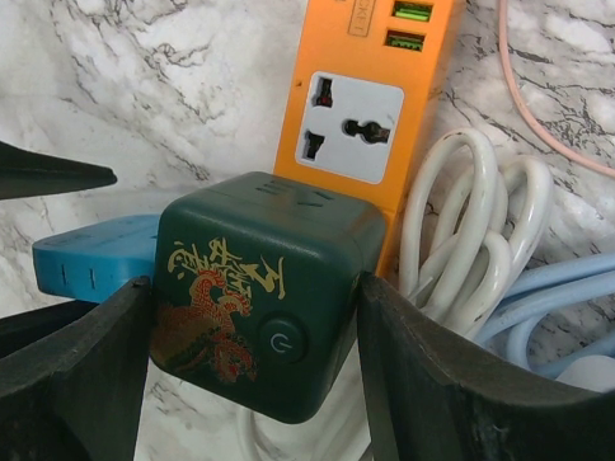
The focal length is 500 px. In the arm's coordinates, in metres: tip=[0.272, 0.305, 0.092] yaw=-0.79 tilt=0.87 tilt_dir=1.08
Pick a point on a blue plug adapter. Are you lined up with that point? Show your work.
Blue plug adapter: at (87, 263)
Going straight down, the gripper lands at: (265, 288)
Gap right in the image ≈ -0.057 m
Gap up in the image ≈ 0.008 m
Image right, in the arm's axes = (cos(yaw), sin(yaw)) = (cos(-0.79), sin(-0.79)) = (0.704, -0.710)
Image up, in the arm's axes = (-sin(yaw), cos(yaw)) = (0.710, 0.704)
Move = gap right × image right + gap up × image up = -0.057 × (0.704, -0.710) + 0.008 × (0.710, 0.704) = (-0.034, 0.046) m
New position = tip + move = (0.272, 0.305) + (-0.034, 0.046) = (0.238, 0.351) m
Distance to move = √((-0.034)² + 0.046²) = 0.057 m
Lined up (within 0.02 m)? 0.057 ≥ 0.02, so no
